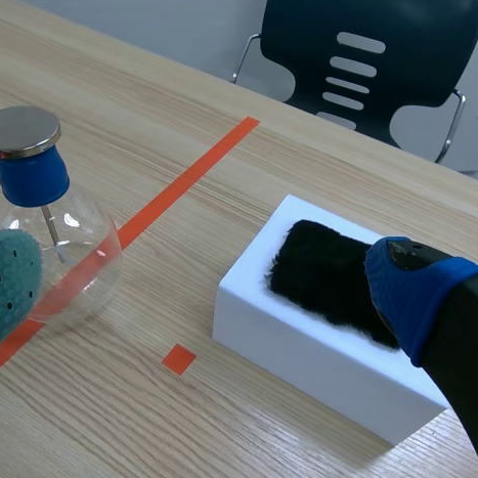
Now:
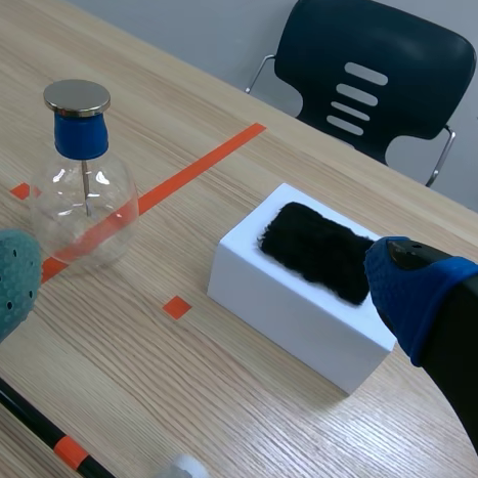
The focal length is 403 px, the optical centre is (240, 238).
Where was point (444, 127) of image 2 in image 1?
[453, 91]
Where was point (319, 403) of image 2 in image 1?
[360, 462]
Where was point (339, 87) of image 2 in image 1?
[333, 60]
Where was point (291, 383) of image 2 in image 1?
[323, 439]
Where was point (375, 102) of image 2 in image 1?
[373, 73]
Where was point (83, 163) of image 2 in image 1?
[43, 208]
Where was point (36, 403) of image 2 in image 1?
out of view
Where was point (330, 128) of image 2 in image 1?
[327, 106]
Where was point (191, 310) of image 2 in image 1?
[196, 360]
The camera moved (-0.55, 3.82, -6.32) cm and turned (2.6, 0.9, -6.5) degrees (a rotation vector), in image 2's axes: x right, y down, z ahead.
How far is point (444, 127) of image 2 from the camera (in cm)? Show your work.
In image 1: (453, 91)
Lens distortion: small
Without the rotation = (453, 91) rotated by (-2.6, -0.9, 6.5) degrees = (456, 136)
Disparity in x = 456 - 444 = 12 px
Pixels from centre = 456 - 240 = 216 px
Depth = (focal length × move right - pixels from centre × move ahead) / disparity = (403 × (-0.55) - 216 × (-6.32)) / 12 = (-221.65 - (-1365.12)) / 12 = 1143.47 / 12 = 95.3 cm
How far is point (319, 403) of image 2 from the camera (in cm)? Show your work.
In image 1: (360, 462)
Lens distortion: small
Without the rotation = (360, 462) rotated by (-2.6, -0.9, 6.5) degrees = (329, 498)
Disparity in y = 498 - 403 = 95 px
Pixels from centre = 498 - 238 = 260 px
Depth = (focal length × move down - pixels from centre × move ahead) / disparity = (403 × 3.82 - 260 × (-6.32)) / 95 = (1539.46 - (-1643.2)) / 95 = 3182.66 / 95 = 33.5 cm
